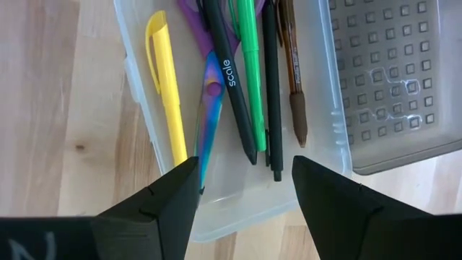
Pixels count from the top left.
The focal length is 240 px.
Q: Lateral shift needed to align the end effector with the supply box at (322, 144), in m? Use a full sentence.
A: Lining my fingers up with the supply box at (322, 144) takes a sideways move of 0.071 metres to the right.
Q: Along the gripper's forward direction, how far do the fingertips have left to the supply box at (322, 144), in m? Use a full sentence.
A: Looking down the gripper's axis, the fingertips are behind the supply box at (322, 144) by 0.095 metres.
